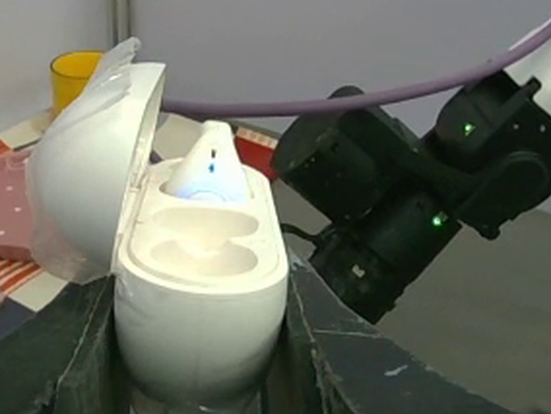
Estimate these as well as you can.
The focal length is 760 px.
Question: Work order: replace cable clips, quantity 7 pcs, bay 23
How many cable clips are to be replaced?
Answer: 7 pcs

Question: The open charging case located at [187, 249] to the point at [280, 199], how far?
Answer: 28.2 inches.

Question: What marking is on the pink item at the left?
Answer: It has small pale dots on it.

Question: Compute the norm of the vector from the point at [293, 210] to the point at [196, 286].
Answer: 27.9 inches.

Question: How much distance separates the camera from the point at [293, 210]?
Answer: 31.7 inches.

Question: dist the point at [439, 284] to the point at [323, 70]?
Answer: 14.1 inches.

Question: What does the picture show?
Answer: A gripper's dark fingers are around an open white case with rounded slots, with a black robot arm and a purple cable behind it.

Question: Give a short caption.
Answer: Open white case near a black robot arm

